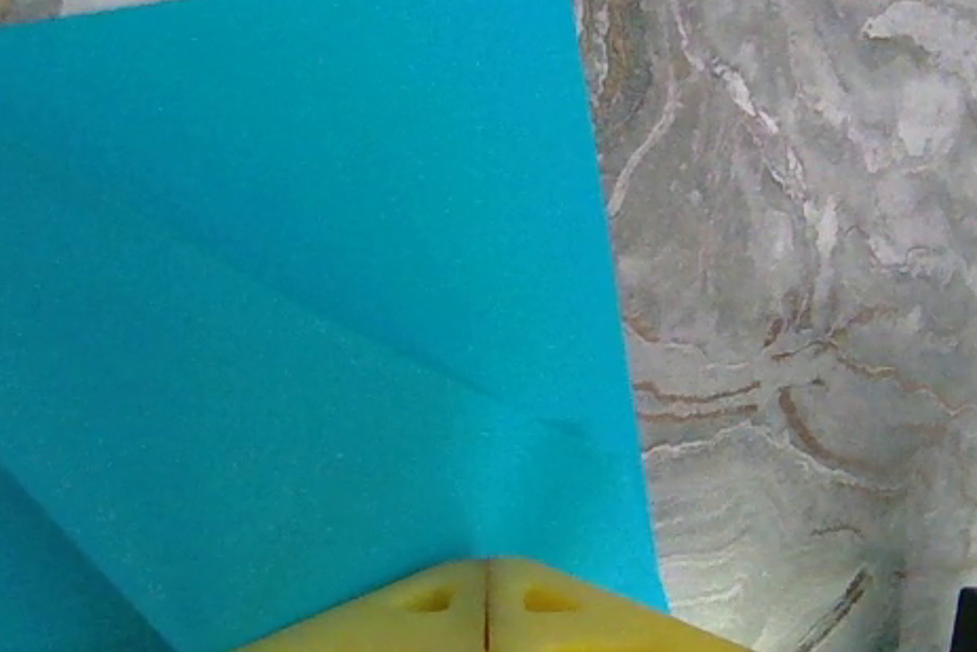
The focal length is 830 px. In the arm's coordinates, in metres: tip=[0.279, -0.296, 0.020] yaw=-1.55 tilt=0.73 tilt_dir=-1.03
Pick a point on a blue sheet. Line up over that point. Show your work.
Blue sheet: pixel (214, 298)
Where the gripper would land: (462, 594)
Offset right in the picture ≈ -0.029 m
Offset up in the picture ≈ 0.037 m
Picture right, in the arm's axes = (cos(yaw), sin(yaw)) = (cos(-1.55), sin(-1.55)) = (0.021, -1.000)
Picture up, in the arm's axes = (-sin(yaw), cos(yaw)) = (1.000, 0.021)
Move = offset right × picture right + offset up × picture up = -0.029 × (0.021, -1.000) + 0.037 × (1.000, 0.021) = (0.036, 0.030) m
Goal = tip + move = (0.279, -0.296) + (0.036, 0.030) = (0.315, -0.266) m
Distance to move = √(0.036² + 0.030²) = 0.047 m
Lined up to begin with (within 0.02 m)? 0.047 ≥ 0.02, so no
